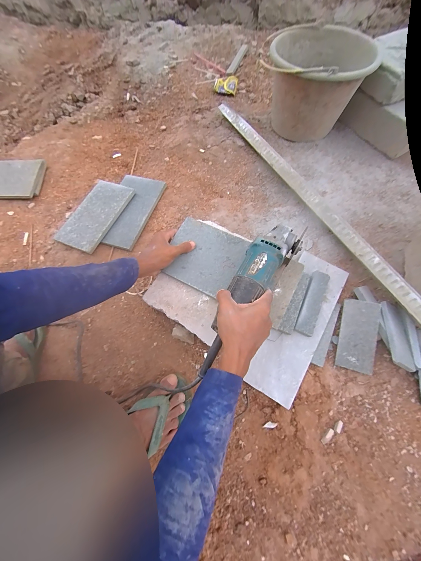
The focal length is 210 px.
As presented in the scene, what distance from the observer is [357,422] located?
43.3 centimetres

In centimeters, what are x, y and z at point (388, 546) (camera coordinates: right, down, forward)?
(30.9, 46.3, 36.7)

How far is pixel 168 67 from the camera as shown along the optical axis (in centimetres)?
98.3

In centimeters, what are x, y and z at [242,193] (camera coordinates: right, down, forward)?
(9.9, -26.8, 64.8)

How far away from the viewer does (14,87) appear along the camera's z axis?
3.903 ft

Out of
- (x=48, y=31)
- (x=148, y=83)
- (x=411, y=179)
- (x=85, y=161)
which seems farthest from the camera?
(x=48, y=31)

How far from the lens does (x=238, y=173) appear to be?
67.4cm

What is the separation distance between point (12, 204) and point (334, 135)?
43.28 inches

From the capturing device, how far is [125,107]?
89.9cm

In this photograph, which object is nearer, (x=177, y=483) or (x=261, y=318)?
(x=177, y=483)

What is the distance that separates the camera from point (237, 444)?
0.43 m

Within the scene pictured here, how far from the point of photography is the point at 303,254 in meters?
0.53

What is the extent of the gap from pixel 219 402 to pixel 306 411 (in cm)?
29.2

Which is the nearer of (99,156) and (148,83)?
(99,156)

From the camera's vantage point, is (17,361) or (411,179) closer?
(17,361)

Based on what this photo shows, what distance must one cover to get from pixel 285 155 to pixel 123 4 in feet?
6.87

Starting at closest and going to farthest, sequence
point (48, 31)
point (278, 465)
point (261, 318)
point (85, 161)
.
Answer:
point (261, 318) → point (278, 465) → point (85, 161) → point (48, 31)

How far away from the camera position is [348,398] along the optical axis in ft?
1.46

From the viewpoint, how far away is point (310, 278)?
495 millimetres

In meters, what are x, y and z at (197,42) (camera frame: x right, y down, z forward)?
(-0.067, -1.197, 1.064)

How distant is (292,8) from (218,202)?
1742 millimetres

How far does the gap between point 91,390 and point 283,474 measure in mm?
427

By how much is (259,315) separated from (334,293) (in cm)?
28.0
